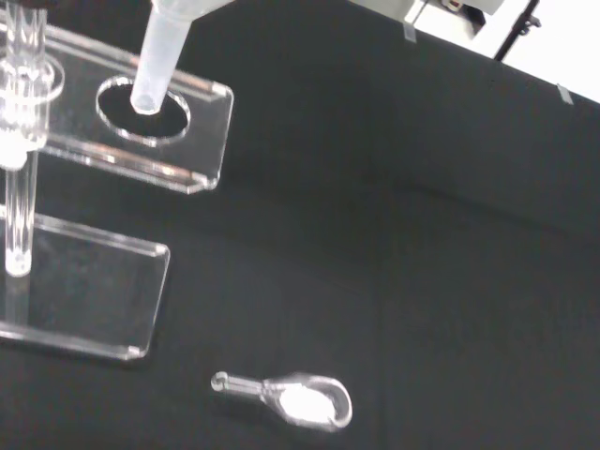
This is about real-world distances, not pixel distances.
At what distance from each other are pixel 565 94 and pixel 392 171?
44.1cm

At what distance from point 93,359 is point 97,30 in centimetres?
35.2

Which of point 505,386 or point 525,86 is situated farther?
point 525,86

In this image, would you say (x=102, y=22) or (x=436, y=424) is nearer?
(x=436, y=424)

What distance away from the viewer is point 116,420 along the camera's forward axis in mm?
378

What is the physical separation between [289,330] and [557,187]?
462 mm

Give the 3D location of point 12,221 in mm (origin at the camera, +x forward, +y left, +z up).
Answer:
(368, 184, 3)

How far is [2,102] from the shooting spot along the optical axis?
27.1 cm

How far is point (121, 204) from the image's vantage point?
475 mm

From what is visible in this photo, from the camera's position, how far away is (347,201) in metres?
0.58

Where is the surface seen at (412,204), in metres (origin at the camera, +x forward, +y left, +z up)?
(0.616, -0.118, 0.023)

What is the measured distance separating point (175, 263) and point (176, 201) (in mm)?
64

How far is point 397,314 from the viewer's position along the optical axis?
1.706 ft

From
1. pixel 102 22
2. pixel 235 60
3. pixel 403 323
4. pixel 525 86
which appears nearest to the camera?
pixel 403 323

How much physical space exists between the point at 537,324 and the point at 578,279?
0.356 ft

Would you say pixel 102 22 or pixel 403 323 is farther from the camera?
pixel 102 22

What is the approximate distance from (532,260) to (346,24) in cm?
39.1

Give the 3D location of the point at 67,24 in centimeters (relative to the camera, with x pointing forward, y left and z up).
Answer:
(57.2, 23.2, 19.9)

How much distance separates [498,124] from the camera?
2.559ft

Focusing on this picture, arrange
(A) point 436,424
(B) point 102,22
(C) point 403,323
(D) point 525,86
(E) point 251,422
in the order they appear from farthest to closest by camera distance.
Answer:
(D) point 525,86 > (B) point 102,22 > (C) point 403,323 > (A) point 436,424 > (E) point 251,422

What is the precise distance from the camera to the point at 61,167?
47.3 cm

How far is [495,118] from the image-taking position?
788 mm

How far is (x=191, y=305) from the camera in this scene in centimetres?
44.6
